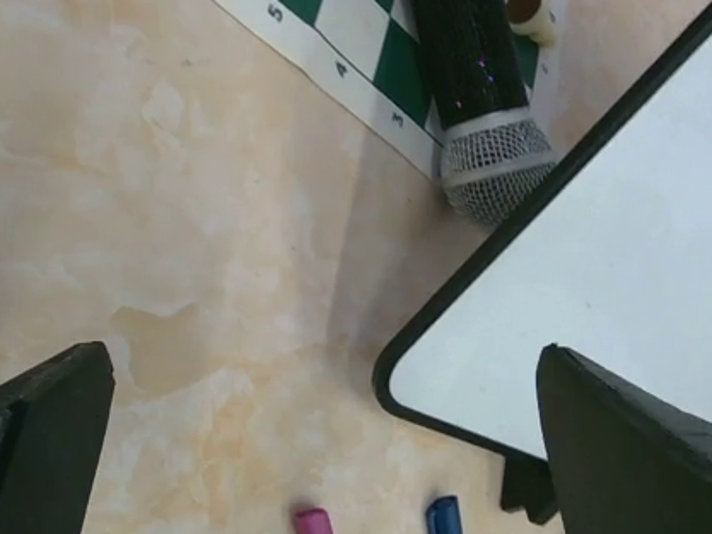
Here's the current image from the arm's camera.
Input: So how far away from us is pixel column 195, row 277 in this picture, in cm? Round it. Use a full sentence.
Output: The distance from the camera to pixel column 195, row 277 is 24 centimeters.
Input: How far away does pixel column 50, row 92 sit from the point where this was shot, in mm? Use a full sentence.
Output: In this image, the depth of pixel column 50, row 92 is roughly 213 millimeters.
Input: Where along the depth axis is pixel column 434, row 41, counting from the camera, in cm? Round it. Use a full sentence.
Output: Pixel column 434, row 41 lies at roughly 32 centimeters from the camera.
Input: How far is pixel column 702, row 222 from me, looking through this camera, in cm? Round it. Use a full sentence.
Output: Pixel column 702, row 222 is at a depth of 27 centimeters.
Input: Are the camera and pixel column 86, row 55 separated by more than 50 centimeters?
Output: No.
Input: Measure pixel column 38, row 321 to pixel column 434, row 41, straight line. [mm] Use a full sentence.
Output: The estimated distance from pixel column 434, row 41 to pixel column 38, row 321 is 204 millimeters.
